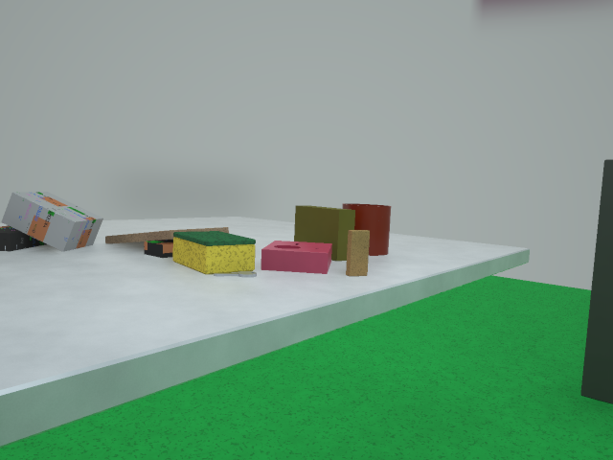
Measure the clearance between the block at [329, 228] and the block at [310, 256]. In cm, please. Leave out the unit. 1.1
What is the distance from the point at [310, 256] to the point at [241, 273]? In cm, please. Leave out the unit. 9.1
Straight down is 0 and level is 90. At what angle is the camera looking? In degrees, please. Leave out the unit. 85
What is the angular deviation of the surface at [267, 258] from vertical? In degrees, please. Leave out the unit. 0
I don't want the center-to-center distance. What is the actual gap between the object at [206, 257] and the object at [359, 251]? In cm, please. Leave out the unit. 11.3
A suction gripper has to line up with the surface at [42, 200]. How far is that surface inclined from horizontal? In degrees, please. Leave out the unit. 21
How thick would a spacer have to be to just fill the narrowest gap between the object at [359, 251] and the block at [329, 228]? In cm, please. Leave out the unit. 10.2
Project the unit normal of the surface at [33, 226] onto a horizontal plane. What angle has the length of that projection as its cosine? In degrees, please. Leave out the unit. 0
